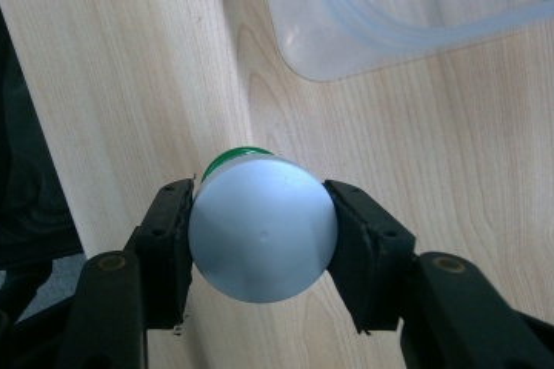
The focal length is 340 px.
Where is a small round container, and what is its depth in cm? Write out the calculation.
Pixel: (263, 222)
Opposite edges: (195, 202), (330, 256)
Size in pixels = √((330 - 195)² + (256 - 202)²) = 145 px
Physical size ≈ 3.8 cm
Distance = focal length × physical size / size in pixels = 340 × 3.8 / 145 = 8.9 cm
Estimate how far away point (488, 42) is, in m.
0.208
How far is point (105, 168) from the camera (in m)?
0.208
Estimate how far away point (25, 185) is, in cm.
31.2
